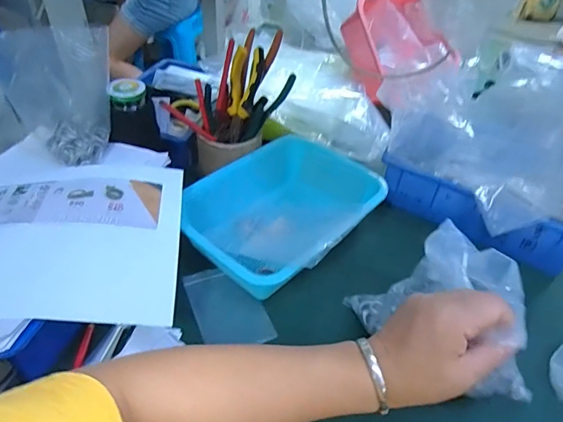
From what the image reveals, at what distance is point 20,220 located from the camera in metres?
0.46

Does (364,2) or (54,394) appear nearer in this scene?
(54,394)

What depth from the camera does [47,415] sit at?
8.06 inches

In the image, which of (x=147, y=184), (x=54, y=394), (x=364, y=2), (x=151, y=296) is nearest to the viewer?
(x=54, y=394)

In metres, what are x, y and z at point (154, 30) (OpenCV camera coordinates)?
(-0.518, -0.735, 1.749)

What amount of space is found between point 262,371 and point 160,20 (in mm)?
1742

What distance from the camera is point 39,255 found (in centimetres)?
45.9

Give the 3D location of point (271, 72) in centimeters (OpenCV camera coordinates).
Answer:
(-1.8, -24.8, 76.8)

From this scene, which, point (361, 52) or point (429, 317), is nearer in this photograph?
point (429, 317)

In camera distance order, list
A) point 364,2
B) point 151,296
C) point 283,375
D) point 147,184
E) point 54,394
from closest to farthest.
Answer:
point 54,394
point 283,375
point 151,296
point 147,184
point 364,2

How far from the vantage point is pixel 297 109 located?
27.05 inches

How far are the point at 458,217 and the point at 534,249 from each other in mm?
104

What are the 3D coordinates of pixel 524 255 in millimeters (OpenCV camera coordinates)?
(333, 61, 589)

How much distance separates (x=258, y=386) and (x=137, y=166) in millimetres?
351

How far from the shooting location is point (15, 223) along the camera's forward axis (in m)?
0.46

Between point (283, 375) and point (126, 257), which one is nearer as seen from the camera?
point (283, 375)

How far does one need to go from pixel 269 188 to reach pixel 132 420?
0.43 m

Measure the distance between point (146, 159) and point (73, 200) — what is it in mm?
110

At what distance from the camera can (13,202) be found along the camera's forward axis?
0.48 m

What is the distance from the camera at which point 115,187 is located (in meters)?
0.50

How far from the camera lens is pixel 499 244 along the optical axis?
23.65 inches

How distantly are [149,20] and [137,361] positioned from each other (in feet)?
5.66

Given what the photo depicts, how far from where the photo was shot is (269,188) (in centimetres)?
64.7
